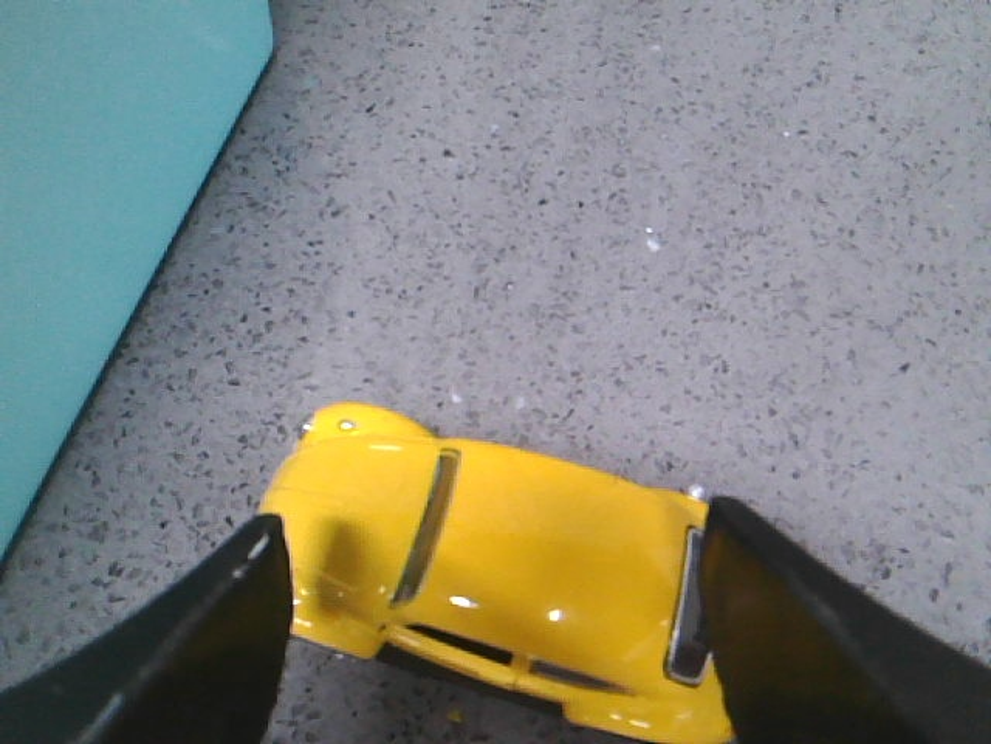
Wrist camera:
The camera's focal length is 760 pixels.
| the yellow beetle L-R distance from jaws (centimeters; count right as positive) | +0.4 |
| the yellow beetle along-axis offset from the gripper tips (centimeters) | 0.9 |
